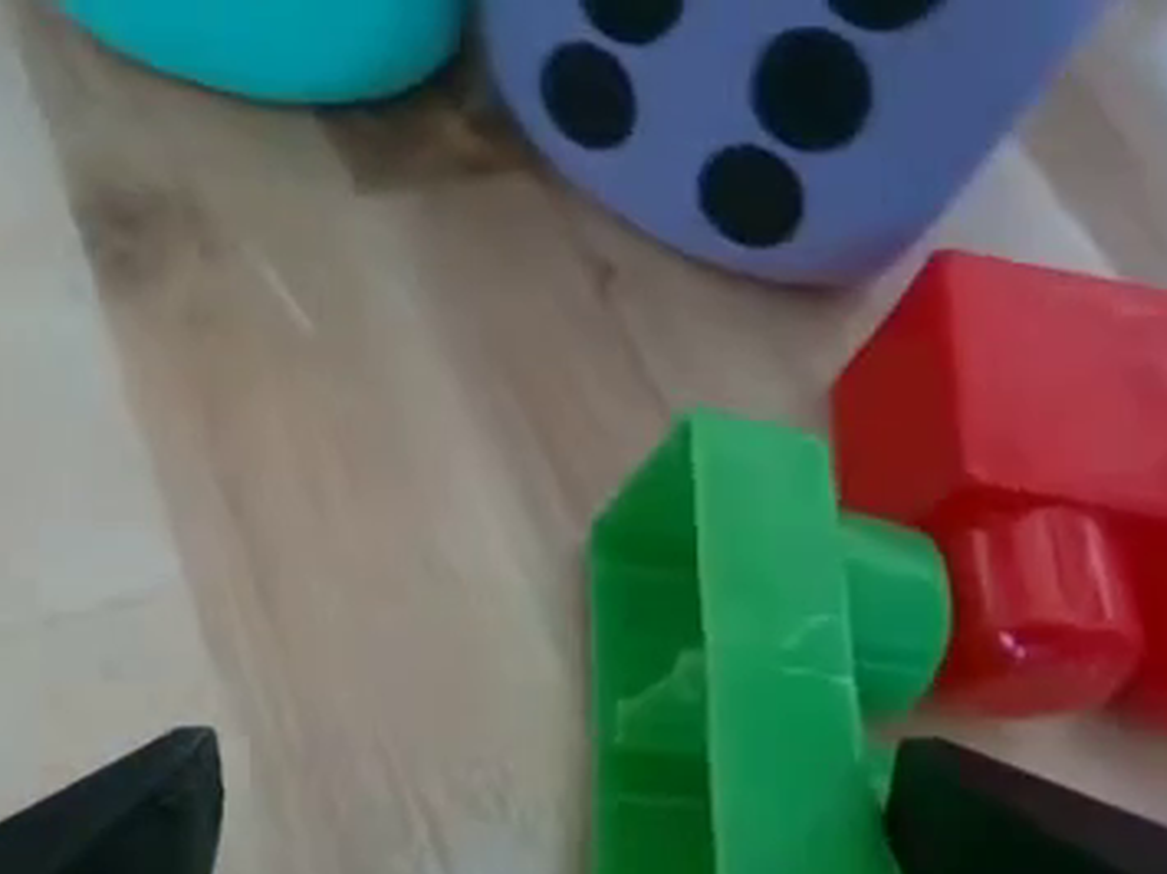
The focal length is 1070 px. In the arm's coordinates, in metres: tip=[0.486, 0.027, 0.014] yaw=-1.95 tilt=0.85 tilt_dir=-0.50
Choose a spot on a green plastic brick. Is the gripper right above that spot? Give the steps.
Green plastic brick: at (770, 602)
Spot straight below the gripper: (516, 842)
Error right in the image ≈ 0.022 m
Error up in the image ≈ 0.018 m
Image right, in the arm's axes = (cos(yaw), sin(yaw)) = (cos(-1.95), sin(-1.95)) = (-0.370, -0.929)
Image up, in the arm's axes = (-sin(yaw), cos(yaw)) = (0.929, -0.370)
Move = error right × image right + error up × image up = 0.022 × (-0.370, -0.929) + 0.018 × (0.929, -0.370) = (0.009, -0.027) m
New position = tip + move = (0.486, 0.027) + (0.009, -0.027) = (0.495, 0.000) m
Distance to move = √(0.009² + (-0.027)²) = 0.028 m
Lined up (within 0.02 m)? 0.028 ≥ 0.02, so no
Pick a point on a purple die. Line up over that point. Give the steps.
Purple die: at (777, 129)
Spot straight below the gripper: (516, 842)
Error right in the image ≈ 0.033 m
Error up in the image ≈ 0.093 m
Image right, in the arm's axes = (cos(yaw), sin(yaw)) = (cos(-1.95), sin(-1.95)) = (-0.370, -0.929)
Image up, in the arm's axes = (-sin(yaw), cos(yaw)) = (0.929, -0.370)
Move = error right × image right + error up × image up = 0.033 × (-0.370, -0.929) + 0.093 × (0.929, -0.370) = (0.074, -0.065) m
New position = tip + move = (0.486, 0.027) + (0.074, -0.065) = (0.560, -0.038) m
Distance to move = √(0.074² + (-0.065)²) = 0.098 m
Lined up to begin with (within 0.02 m)? 0.098 ≥ 0.02, so no
